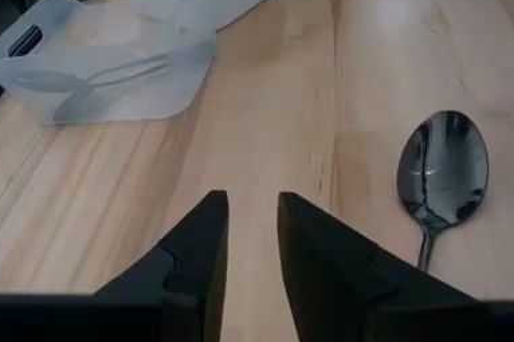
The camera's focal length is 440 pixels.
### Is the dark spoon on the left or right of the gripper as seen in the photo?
Right.

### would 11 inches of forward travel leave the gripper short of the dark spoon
No.

